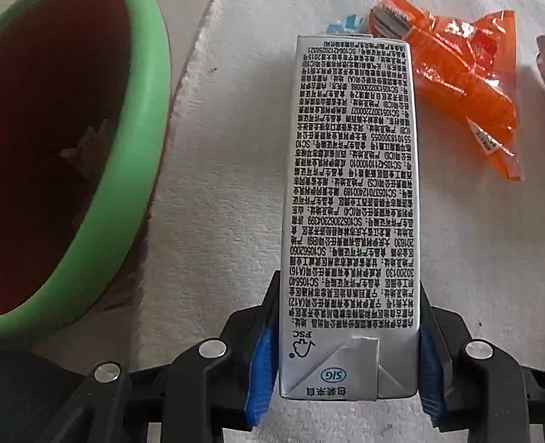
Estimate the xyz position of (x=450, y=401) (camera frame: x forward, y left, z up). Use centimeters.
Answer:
(6.2, -3.6, -4.0)

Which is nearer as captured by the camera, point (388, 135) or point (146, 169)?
point (388, 135)

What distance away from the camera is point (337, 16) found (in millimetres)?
204

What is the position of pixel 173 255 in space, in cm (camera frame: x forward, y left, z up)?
(17.0, 4.9, -1.7)

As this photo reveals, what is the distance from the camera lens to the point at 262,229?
174 mm

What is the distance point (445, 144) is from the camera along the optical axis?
18.4 cm

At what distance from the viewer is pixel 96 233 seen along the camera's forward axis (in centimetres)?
14.2

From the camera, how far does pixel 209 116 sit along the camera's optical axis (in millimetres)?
186

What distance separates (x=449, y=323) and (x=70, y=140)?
0.392 meters

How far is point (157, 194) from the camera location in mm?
177

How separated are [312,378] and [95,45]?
27.9 cm

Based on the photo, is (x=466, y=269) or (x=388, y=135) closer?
(x=388, y=135)

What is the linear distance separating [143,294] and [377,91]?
139 mm

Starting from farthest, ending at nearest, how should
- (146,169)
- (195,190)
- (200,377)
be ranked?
1. (195,190)
2. (146,169)
3. (200,377)

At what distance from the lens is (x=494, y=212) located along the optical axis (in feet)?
0.573

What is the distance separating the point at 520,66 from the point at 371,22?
0.149 metres

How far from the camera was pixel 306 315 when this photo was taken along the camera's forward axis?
0.089m

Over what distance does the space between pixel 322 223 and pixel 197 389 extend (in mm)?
52

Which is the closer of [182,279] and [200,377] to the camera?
[200,377]

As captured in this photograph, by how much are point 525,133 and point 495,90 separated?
0.181 ft

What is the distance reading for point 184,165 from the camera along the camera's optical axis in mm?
180

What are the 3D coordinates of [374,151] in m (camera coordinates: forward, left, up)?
(0.092, -0.027, 0.019)

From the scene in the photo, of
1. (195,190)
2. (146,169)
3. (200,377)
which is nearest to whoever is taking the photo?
(200,377)
